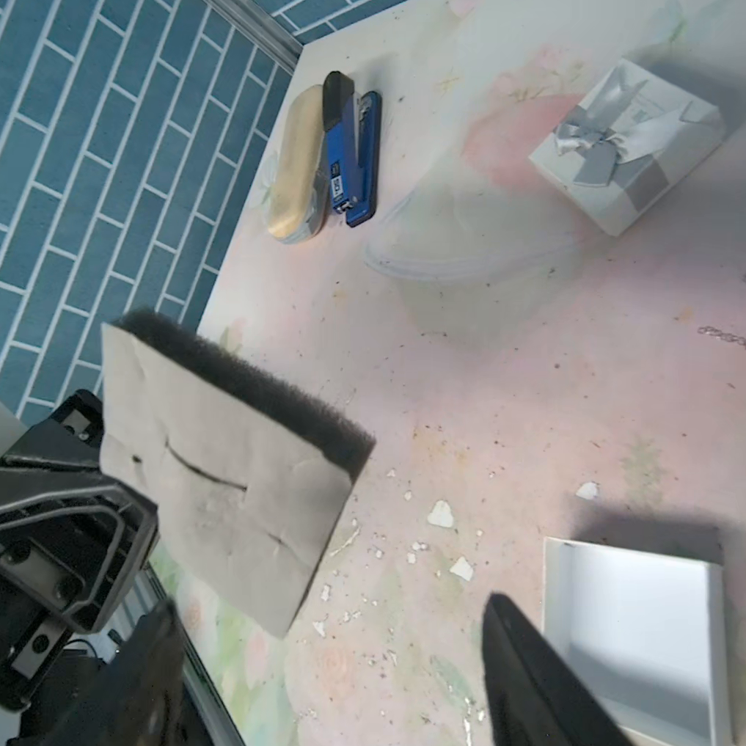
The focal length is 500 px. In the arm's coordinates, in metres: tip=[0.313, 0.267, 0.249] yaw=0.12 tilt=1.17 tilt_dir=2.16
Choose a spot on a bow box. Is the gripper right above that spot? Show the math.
Bow box: pixel (632, 139)
Spot straight below the gripper: (681, 625)
Offset right in the image ≈ 0.055 m (measured in the arm's xy plane; from this camera angle, the point appears left of the landing spot)
Offset up in the image ≈ 0.235 m
Image right, in the arm's axes = (cos(yaw), sin(yaw)) = (cos(0.12), sin(0.12)) = (0.993, 0.120)
Image up, in the arm's axes = (-sin(yaw), cos(yaw)) = (-0.120, 0.993)
Move = offset right × image right + offset up × image up = 0.055 × (0.993, 0.120) + 0.235 × (-0.120, 0.993) = (0.026, 0.240) m
Goal = tip + move = (0.313, 0.267) + (0.026, 0.240) = (0.339, 0.507) m
Length of the move = √(0.026² + 0.240²) = 0.241 m
Lined up (within 0.02 m)? 0.241 ≥ 0.02, so no
